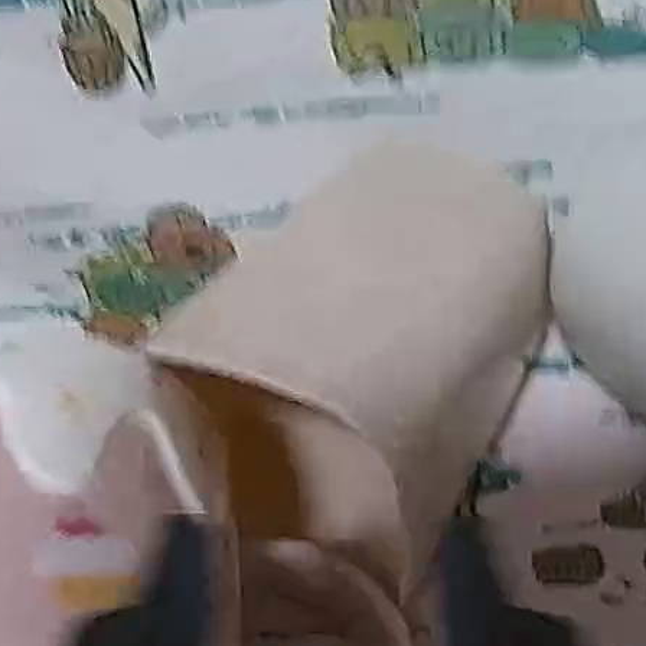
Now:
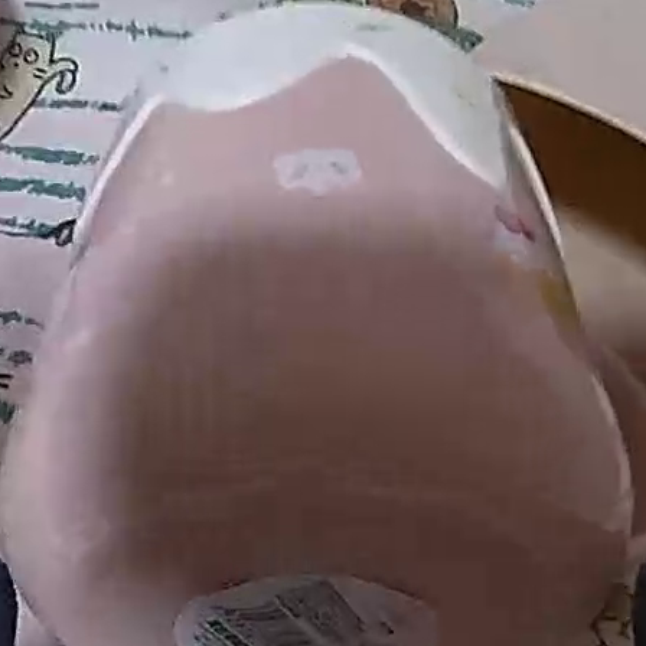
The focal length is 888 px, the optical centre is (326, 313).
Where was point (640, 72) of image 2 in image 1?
[322, 307]
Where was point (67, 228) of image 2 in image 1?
out of view
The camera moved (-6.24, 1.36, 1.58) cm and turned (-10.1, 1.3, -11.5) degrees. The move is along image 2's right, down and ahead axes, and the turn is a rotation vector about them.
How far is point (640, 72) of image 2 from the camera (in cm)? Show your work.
Match in image 1: (322, 307)
Lens distortion: too large to triangulate
Depth by eye ≈ 16.0 cm
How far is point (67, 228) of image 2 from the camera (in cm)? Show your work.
Match in image 1: out of view, so can't triangulate
Depth by eye ≈ 22.7 cm
